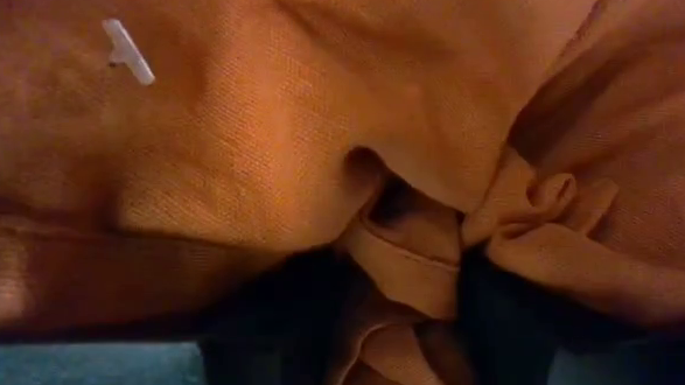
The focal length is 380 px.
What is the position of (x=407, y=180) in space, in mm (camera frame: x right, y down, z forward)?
(14, -3, 79)

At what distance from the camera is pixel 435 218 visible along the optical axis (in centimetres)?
8.7

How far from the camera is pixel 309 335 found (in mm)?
75

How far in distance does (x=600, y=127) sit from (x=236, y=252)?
0.285 feet

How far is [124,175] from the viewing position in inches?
2.75

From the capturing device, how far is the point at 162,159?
70 mm

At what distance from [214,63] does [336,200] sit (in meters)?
0.04

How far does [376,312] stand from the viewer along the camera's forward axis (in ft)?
0.28

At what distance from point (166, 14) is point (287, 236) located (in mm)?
47

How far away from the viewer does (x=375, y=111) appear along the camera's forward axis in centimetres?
7.7

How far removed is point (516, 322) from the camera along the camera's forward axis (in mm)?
67

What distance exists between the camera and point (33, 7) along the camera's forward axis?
0.07 meters

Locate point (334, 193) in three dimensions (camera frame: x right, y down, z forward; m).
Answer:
(-0.002, 0.000, 0.078)

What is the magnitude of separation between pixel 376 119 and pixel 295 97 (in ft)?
0.06

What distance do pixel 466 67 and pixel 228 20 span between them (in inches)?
1.88

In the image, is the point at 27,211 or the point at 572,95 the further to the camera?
the point at 572,95

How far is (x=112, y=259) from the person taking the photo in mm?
70

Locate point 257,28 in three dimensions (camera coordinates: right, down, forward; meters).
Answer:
(-0.016, -0.030, 0.071)

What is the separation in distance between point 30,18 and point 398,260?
0.09 m
